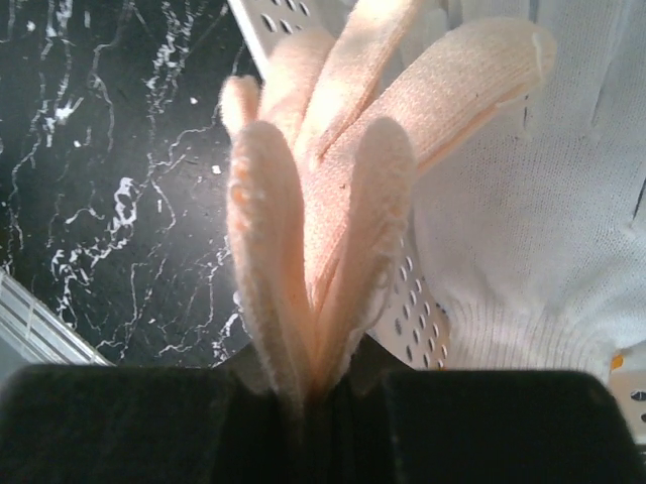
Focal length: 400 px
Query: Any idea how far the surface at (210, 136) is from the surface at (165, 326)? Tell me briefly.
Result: Somewhere around 7 inches.
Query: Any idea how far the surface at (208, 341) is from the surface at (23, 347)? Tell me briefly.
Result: Somewhere around 11 inches.
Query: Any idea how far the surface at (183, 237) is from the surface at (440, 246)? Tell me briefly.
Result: Somewhere around 8 inches.
